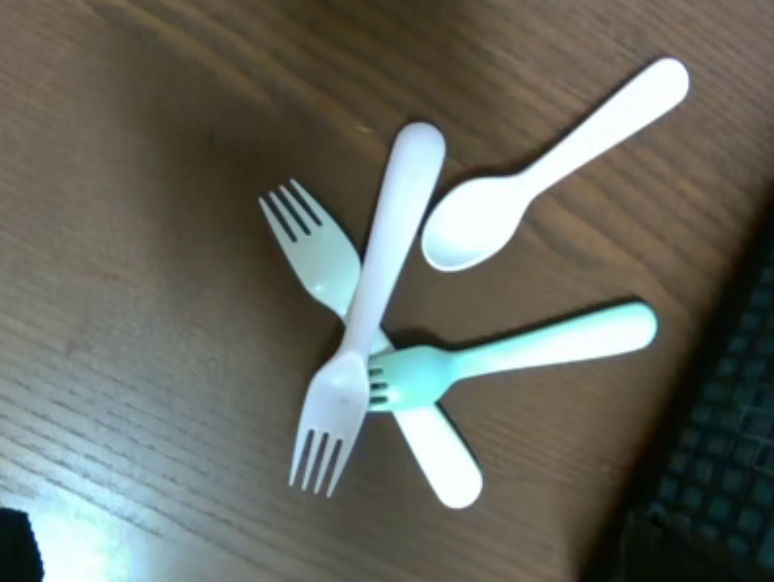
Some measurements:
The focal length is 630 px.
What lateral correction lines the TCP up with the mint-green plastic fork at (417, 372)? Reply in plain English. Roughly 4.0 centimetres to the right for the mint-green plastic fork.
I need the approach-axis distance from the fingertips to the mint-green plastic fork. Reply in plain English. Approximately 15.8 centimetres.
